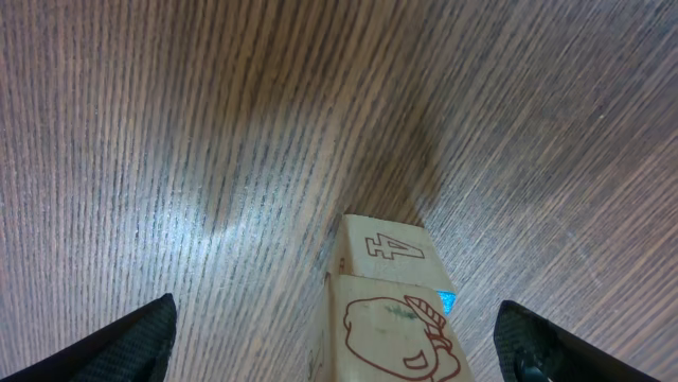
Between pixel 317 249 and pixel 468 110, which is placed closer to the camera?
pixel 468 110

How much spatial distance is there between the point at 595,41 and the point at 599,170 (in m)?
0.041

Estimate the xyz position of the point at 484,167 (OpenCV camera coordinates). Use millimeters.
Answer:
(46, -7, 106)

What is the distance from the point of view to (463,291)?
0.435 ft

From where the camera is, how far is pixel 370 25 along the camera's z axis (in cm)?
8.6

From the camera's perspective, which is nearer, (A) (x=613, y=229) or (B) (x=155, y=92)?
(B) (x=155, y=92)

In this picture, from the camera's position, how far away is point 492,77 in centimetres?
9.3

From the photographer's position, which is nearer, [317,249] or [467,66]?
[467,66]

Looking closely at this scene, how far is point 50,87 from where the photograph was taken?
90 millimetres

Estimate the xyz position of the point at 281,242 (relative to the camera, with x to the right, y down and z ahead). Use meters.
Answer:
(-0.019, 0.018, 0.117)

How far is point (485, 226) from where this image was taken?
0.118 meters

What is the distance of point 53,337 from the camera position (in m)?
0.136

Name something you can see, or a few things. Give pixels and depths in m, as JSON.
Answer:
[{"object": "tower", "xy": [388, 308], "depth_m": 0.078}]

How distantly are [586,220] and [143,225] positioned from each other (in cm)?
15.0

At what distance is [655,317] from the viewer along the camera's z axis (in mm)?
146

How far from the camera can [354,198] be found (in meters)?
0.110

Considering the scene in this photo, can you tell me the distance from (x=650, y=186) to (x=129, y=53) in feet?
0.533

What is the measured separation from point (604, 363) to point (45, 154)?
0.144 m
